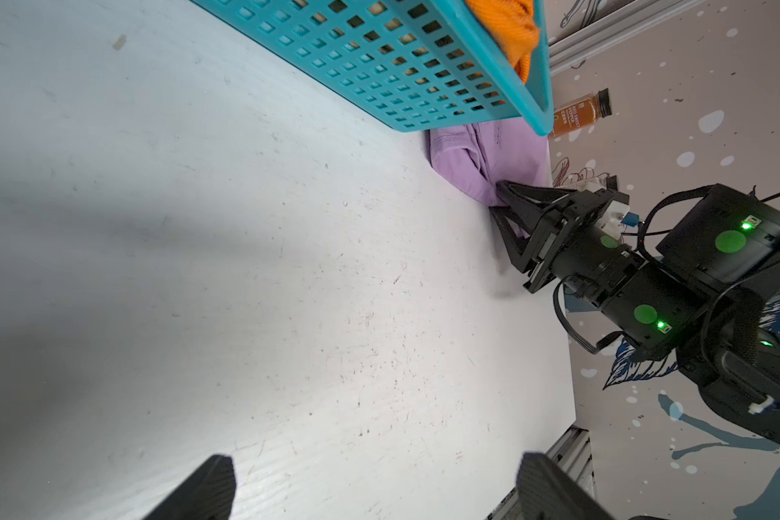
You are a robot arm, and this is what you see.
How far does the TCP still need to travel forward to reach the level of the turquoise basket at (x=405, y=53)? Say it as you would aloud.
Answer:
Five inches
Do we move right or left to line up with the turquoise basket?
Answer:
Right
